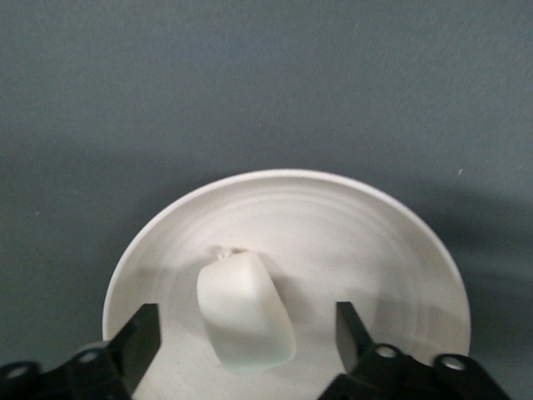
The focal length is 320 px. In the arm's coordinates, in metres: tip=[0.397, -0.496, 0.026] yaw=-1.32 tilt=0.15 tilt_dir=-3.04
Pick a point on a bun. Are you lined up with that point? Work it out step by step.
Bun: at (246, 315)
Spot straight below the gripper: (248, 325)
Error right in the image ≈ 0.000 m
Error up in the image ≈ 0.011 m
Image right, in the arm's axes = (cos(yaw), sin(yaw)) = (cos(-1.32), sin(-1.32)) = (0.248, -0.969)
Image up, in the arm's axes = (-sin(yaw), cos(yaw)) = (0.969, 0.248)
Move = error right × image right + error up × image up = 0.000 × (0.248, -0.969) + 0.011 × (0.969, 0.248) = (0.011, 0.003) m
Goal = tip + move = (0.397, -0.496) + (0.011, 0.003) = (0.408, -0.493) m
Length of the move = √(0.011² + 0.003²) = 0.011 m
Lined up (within 0.02 m)? 0.011 < 0.02, so yes
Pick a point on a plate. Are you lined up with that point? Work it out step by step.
Plate: at (400, 249)
Spot straight below the gripper: (248, 325)
Error right in the image ≈ 0.083 m
Error up in the image ≈ 0.030 m
Image right, in the arm's axes = (cos(yaw), sin(yaw)) = (cos(-1.32), sin(-1.32)) = (0.248, -0.969)
Image up, in the arm's axes = (-sin(yaw), cos(yaw)) = (0.969, 0.248)
Move = error right × image right + error up × image up = 0.083 × (0.248, -0.969) + 0.030 × (0.969, 0.248) = (0.050, -0.073) m
Goal = tip + move = (0.397, -0.496) + (0.050, -0.073) = (0.447, -0.569) m
Length of the move = √(0.050² + (-0.073)²) = 0.088 m
Lined up (within 0.02 m)? 0.088 ≥ 0.02, so no
